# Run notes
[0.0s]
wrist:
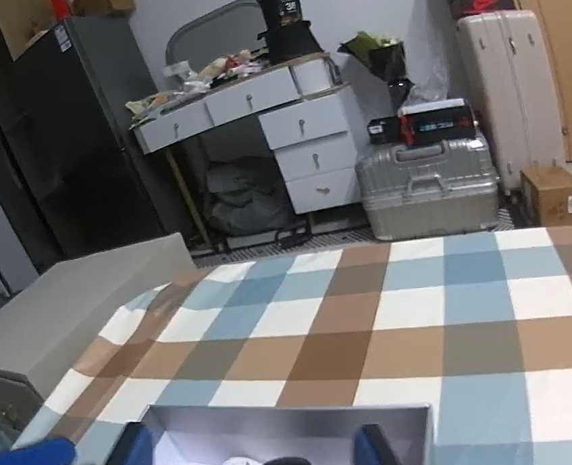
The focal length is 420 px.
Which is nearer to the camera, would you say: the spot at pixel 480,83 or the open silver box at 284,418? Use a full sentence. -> Of the two, the spot at pixel 480,83 and the open silver box at 284,418, the one nearest the camera is the open silver box at 284,418.
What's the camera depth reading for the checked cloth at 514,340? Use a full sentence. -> The camera is separated from the checked cloth at 514,340 by 0.28 metres.
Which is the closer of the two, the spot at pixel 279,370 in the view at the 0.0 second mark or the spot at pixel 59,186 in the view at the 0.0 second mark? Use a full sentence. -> The spot at pixel 279,370 in the view at the 0.0 second mark and the spot at pixel 59,186 in the view at the 0.0 second mark differ in depth, and the closer of them is the spot at pixel 279,370 in the view at the 0.0 second mark.
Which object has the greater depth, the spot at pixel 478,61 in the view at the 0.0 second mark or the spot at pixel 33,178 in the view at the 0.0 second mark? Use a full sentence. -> From the camera's viewpoint, the farther of the spot at pixel 478,61 in the view at the 0.0 second mark and the spot at pixel 33,178 in the view at the 0.0 second mark is the spot at pixel 33,178 in the view at the 0.0 second mark.
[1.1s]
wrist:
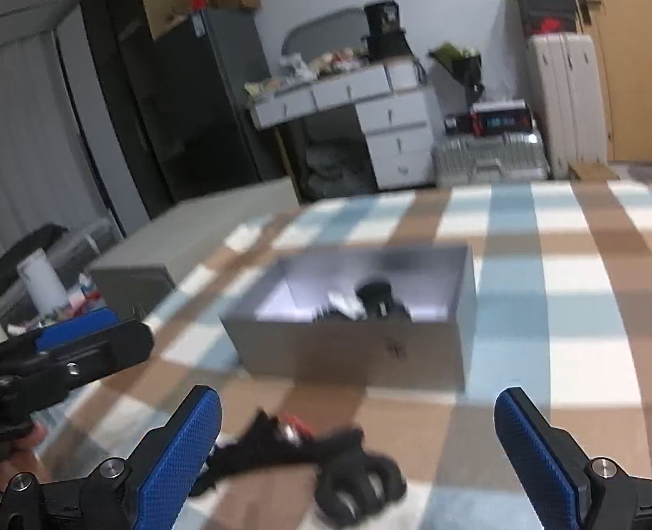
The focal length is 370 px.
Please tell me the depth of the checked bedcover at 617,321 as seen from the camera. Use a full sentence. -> Looking through the camera, the checked bedcover at 617,321 is about 0.22 metres away.
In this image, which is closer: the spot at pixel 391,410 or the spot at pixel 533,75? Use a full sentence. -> Of the spot at pixel 391,410 and the spot at pixel 533,75, nearest the camera position is the spot at pixel 391,410.
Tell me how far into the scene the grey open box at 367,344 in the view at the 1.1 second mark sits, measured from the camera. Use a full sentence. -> The camera is separated from the grey open box at 367,344 in the view at the 1.1 second mark by 0.23 metres.
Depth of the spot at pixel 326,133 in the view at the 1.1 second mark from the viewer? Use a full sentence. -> The range from the camera to the spot at pixel 326,133 in the view at the 1.1 second mark is 2.25 metres.
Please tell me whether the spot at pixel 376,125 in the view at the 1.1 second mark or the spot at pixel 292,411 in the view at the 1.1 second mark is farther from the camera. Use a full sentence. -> For the spot at pixel 376,125 in the view at the 1.1 second mark versus the spot at pixel 292,411 in the view at the 1.1 second mark, the deeper object is the spot at pixel 376,125 in the view at the 1.1 second mark.
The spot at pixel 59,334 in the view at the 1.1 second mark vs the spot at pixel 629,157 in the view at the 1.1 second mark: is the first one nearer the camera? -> yes
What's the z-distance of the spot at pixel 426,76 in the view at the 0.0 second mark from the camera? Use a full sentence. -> The distance between the lens and the spot at pixel 426,76 in the view at the 0.0 second mark is 1.82 metres.
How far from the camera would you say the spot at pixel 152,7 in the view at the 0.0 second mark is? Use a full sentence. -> The spot at pixel 152,7 in the view at the 0.0 second mark sits 2.01 metres from the camera.
